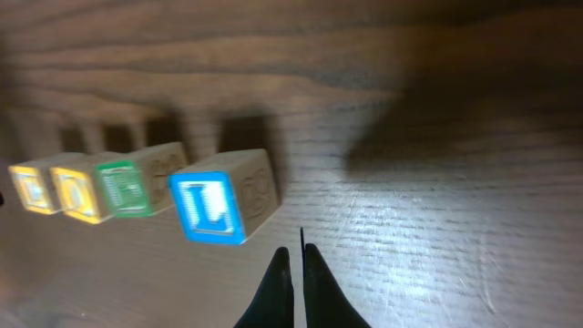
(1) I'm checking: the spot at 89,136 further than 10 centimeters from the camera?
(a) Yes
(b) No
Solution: a
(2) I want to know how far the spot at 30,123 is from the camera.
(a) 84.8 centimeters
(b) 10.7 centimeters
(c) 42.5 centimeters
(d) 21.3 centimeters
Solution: d
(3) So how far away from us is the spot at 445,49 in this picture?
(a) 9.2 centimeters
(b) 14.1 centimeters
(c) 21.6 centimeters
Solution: a
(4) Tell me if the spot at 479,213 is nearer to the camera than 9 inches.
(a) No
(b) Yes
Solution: b
